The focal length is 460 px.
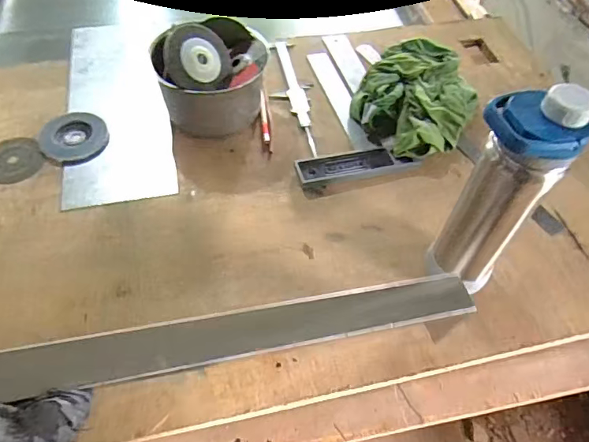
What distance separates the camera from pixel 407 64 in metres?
0.743

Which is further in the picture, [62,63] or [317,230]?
[62,63]

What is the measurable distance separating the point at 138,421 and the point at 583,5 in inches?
54.00

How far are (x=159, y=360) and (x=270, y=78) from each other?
49.7 cm

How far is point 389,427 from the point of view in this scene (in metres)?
0.533

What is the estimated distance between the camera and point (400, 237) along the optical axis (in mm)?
619

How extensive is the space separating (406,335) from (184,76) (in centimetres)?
43.8

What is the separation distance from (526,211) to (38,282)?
54.7 centimetres

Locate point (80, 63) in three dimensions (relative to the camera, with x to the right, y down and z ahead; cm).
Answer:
(-37.0, -27.1, 80.1)

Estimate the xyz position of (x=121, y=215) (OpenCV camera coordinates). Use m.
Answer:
(-0.232, -0.008, 0.622)

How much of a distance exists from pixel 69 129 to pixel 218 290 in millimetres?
353

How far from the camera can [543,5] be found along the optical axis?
1.310 meters

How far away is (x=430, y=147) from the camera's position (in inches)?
27.11

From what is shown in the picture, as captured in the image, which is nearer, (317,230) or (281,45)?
(317,230)

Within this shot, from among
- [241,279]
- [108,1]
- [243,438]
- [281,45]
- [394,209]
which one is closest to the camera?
[243,438]

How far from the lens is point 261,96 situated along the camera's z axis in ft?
2.447

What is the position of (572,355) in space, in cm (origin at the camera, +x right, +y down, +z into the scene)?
(35.4, 17.1, 59.0)

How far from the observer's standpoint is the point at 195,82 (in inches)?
25.06

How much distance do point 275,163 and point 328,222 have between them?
12.8cm

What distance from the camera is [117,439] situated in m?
0.454

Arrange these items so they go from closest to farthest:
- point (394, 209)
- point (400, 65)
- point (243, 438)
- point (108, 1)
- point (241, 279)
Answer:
point (243, 438)
point (241, 279)
point (394, 209)
point (400, 65)
point (108, 1)

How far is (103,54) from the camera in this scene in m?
0.833

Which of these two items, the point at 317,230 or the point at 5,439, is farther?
the point at 317,230
